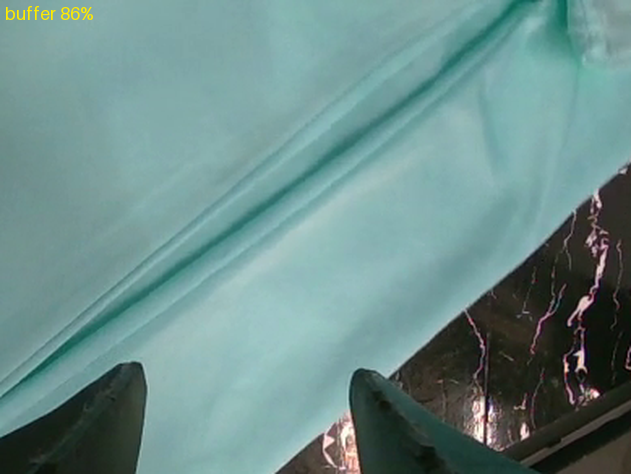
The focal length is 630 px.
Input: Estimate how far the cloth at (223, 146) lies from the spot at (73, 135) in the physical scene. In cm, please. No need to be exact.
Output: about 5 cm
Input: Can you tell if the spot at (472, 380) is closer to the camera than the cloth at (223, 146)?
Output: no
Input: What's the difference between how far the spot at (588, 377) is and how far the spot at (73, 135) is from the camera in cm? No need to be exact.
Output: about 20 cm
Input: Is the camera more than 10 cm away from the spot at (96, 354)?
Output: yes
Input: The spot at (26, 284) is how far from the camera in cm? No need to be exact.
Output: about 21 cm
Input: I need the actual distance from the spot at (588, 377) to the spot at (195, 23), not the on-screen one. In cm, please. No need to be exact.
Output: about 33 cm
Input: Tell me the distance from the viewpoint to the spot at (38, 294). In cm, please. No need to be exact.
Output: about 21 cm
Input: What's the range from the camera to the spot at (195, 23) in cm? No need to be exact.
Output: about 22 cm
